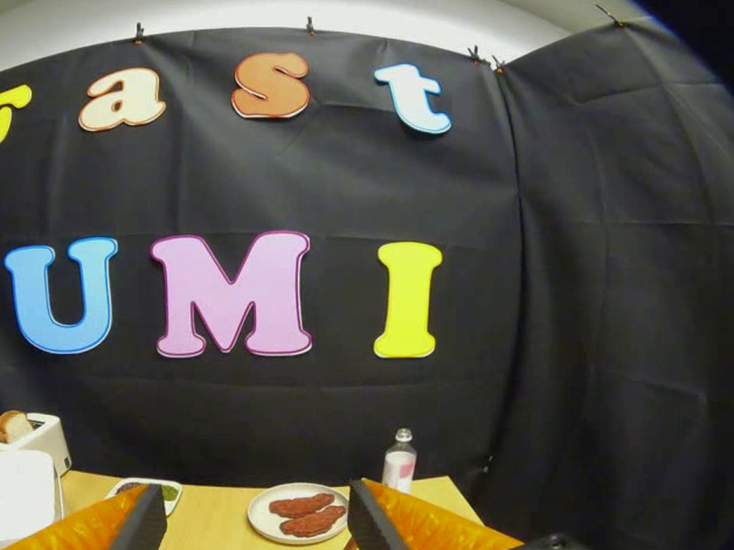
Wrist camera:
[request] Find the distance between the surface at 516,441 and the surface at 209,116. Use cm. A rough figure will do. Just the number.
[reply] 123
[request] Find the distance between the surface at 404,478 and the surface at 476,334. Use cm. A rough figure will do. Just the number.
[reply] 46
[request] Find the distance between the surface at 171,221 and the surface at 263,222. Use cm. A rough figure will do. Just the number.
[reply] 21
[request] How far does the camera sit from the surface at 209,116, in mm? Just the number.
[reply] 774
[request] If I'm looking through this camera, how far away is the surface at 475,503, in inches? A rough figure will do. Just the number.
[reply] 36
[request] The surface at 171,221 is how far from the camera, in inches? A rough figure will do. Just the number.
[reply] 29
